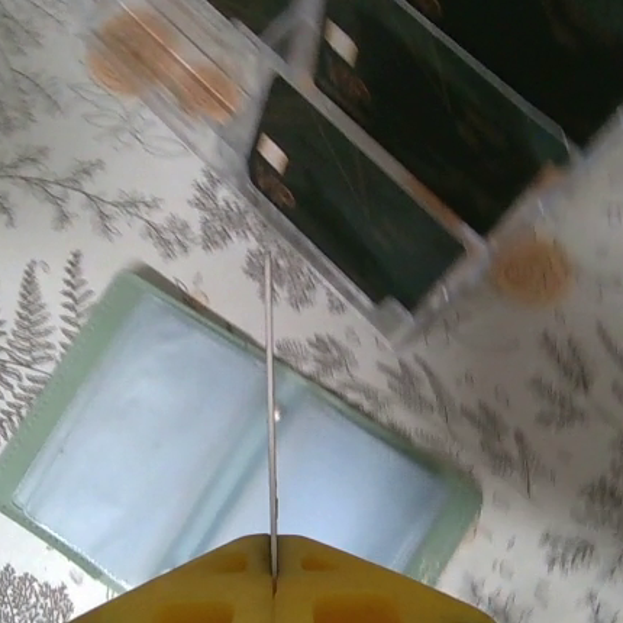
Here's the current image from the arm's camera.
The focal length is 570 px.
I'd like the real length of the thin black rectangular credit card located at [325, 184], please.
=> 0.083 metres
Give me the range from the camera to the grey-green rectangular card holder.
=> 0.217 metres
